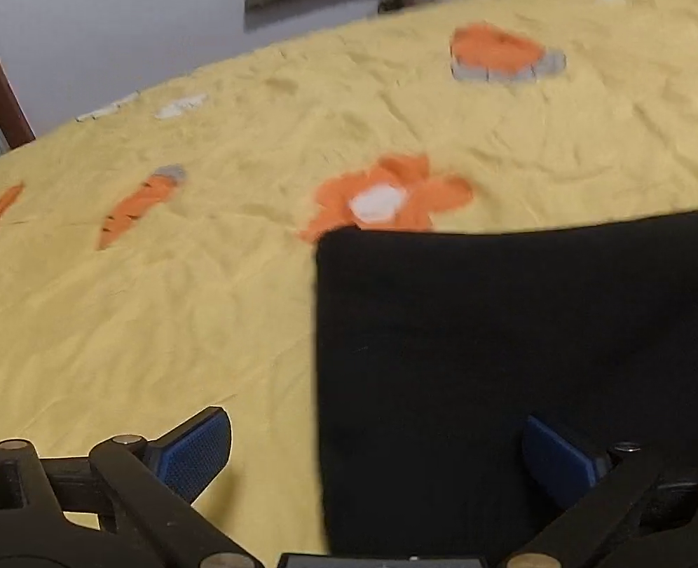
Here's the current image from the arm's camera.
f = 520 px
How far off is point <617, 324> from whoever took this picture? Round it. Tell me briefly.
About 17 centimetres.
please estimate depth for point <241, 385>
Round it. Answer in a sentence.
The depth is 21 centimetres.
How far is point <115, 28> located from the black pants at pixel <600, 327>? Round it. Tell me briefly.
Estimated: 143 centimetres.
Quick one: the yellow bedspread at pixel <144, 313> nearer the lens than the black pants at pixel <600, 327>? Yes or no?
no
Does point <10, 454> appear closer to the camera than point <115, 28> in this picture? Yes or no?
yes
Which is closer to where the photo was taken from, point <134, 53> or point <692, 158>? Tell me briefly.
Point <692, 158>.
